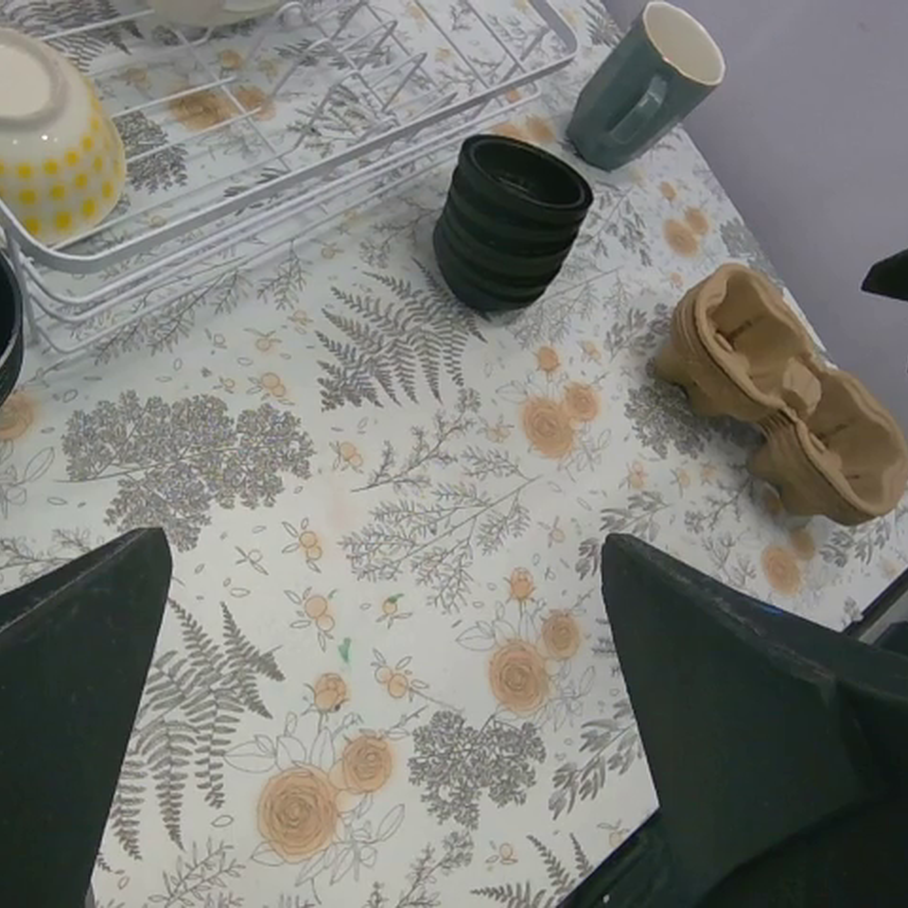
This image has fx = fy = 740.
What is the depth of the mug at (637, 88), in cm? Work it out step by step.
Actual size ≈ 7.6 cm
Edges: (603, 62), (679, 121)
Size in the image = √((679 - 603)² + (121 - 62)²) = 96 px
Distance from the camera = focal length × actual size / size in the image = 740 × 7.6 / 96 = 58.6 cm
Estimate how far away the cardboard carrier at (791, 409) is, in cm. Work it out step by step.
Actual size ≈ 21.6 cm
Edges: (684, 297), (889, 512)
Size in the image = √((889 - 684)² + (512 - 297)²) = 297 px
Distance from the camera = focal length × actual size / size in the image = 740 × 21.6 / 297 = 53.8 cm
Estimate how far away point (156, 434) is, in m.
0.39
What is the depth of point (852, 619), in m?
0.57
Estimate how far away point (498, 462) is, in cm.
48.0
